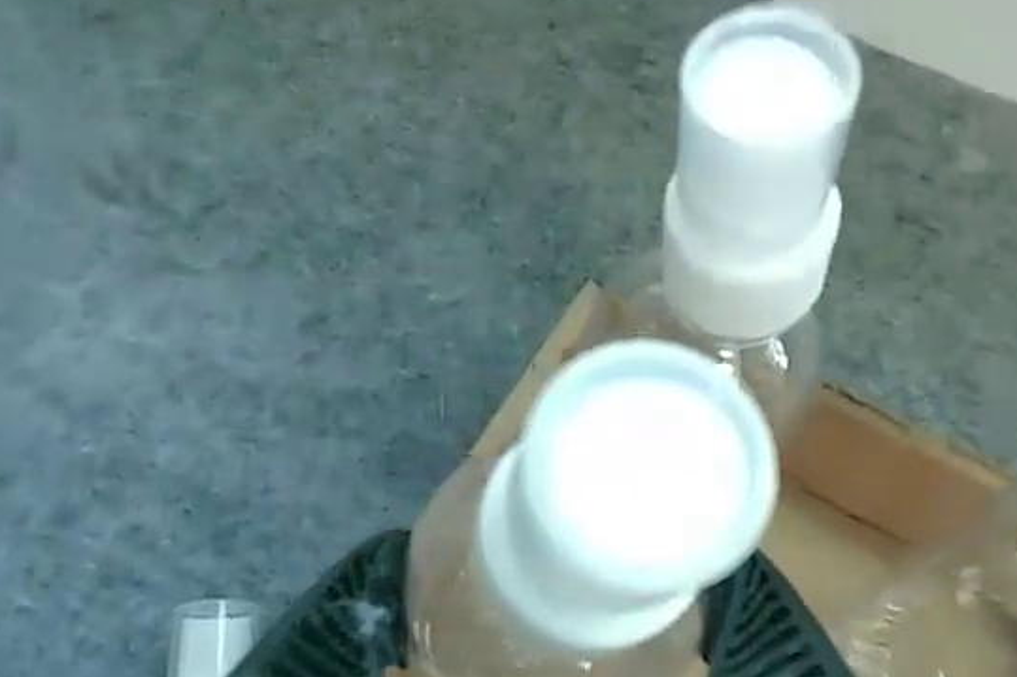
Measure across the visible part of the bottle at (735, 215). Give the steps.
Actual size ≈ 2.2 cm
Endpoints: (663, 205), (839, 231)
Size in the image = sqrt((839 - 663)^2 + (231 - 205)^2) = 178 px
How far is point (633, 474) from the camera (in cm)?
6.1
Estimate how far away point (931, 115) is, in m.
0.299
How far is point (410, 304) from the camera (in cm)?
23.9
